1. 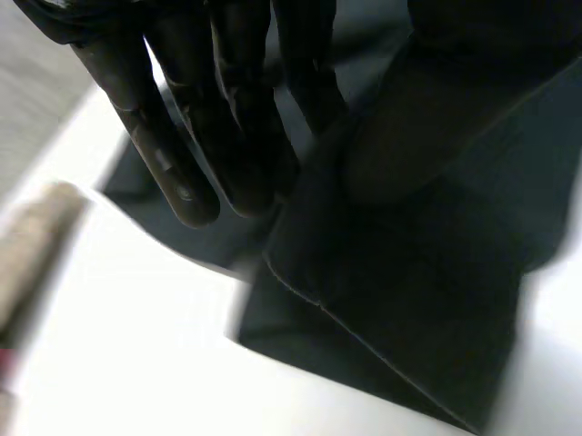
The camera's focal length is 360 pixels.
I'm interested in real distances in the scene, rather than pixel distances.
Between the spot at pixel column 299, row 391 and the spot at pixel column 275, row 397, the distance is 0.016 m.
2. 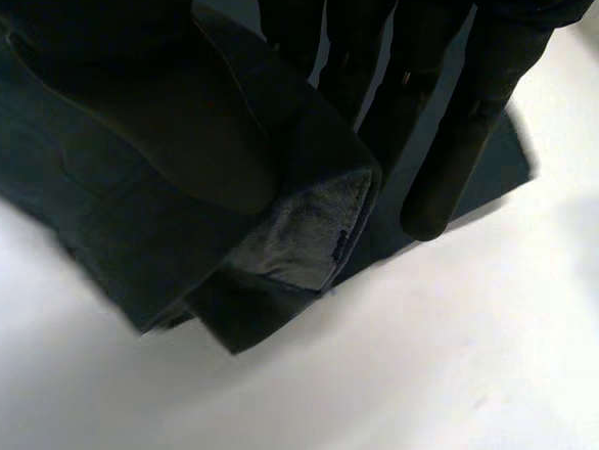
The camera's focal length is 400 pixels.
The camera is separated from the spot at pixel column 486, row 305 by 0.264 m.
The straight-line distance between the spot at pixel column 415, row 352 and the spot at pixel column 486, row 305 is 0.071 m.
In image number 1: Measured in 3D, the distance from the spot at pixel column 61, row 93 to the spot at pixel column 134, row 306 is 0.587 m.
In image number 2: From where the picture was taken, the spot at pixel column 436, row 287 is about 0.254 m away.
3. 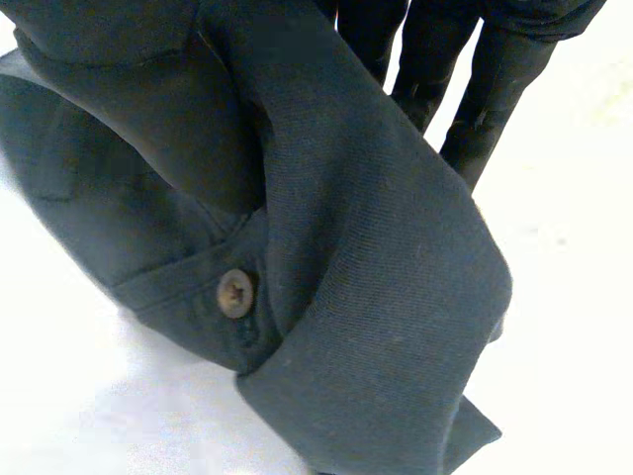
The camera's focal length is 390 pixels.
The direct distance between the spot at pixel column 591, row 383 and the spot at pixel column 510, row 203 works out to 0.268 m.
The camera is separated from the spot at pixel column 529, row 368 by 0.558 m.
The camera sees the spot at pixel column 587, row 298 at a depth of 0.528 m.
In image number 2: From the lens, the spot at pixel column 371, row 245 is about 0.244 m away.
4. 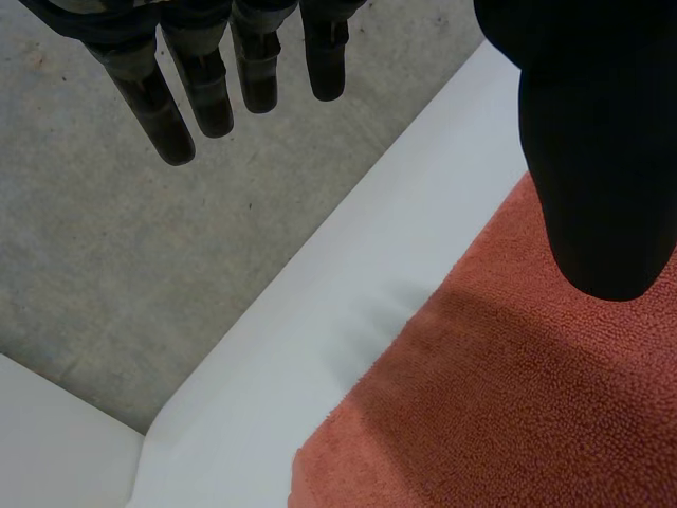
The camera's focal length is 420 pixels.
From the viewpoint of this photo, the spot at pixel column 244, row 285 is 0.628 m away.
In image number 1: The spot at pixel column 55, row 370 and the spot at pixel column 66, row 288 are 0.087 m apart.
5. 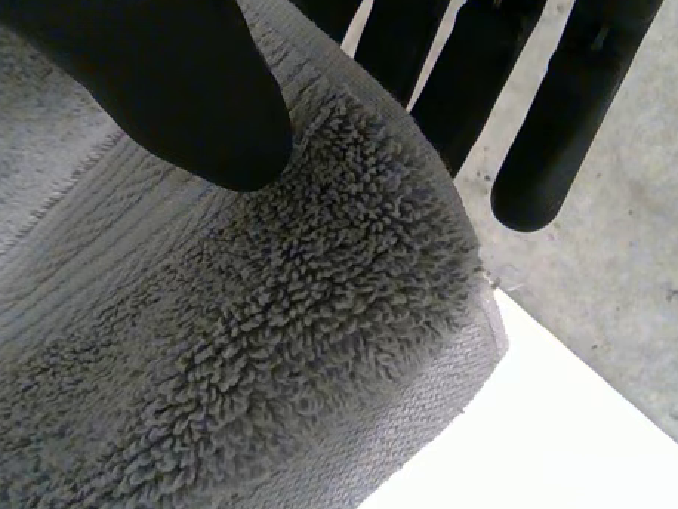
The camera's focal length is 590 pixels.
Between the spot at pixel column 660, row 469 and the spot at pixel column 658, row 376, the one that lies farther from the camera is the spot at pixel column 658, row 376.
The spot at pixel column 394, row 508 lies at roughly 0.258 m from the camera.
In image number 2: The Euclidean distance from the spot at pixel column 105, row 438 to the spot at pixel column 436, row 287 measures 0.195 m.
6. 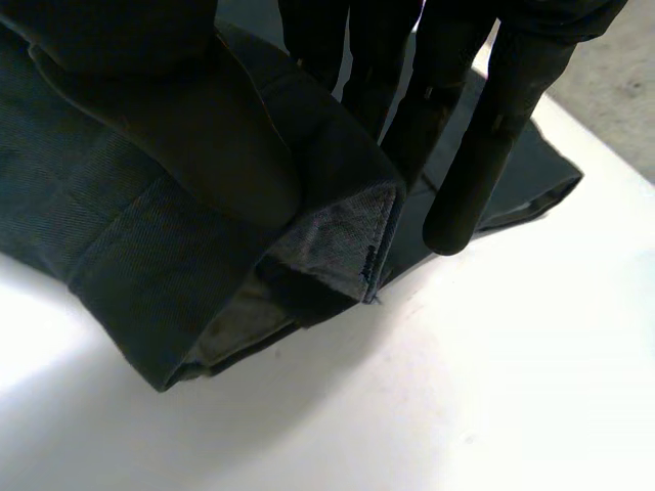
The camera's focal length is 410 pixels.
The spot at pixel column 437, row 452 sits 0.162 m from the camera.
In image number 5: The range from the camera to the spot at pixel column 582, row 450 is 0.418 m.
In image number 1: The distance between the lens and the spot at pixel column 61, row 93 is 0.686 m.
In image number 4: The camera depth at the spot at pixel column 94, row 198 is 0.545 m.
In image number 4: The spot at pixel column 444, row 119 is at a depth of 0.545 m.
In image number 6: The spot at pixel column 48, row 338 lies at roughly 0.131 m from the camera.
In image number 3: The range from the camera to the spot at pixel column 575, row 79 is 0.560 m.
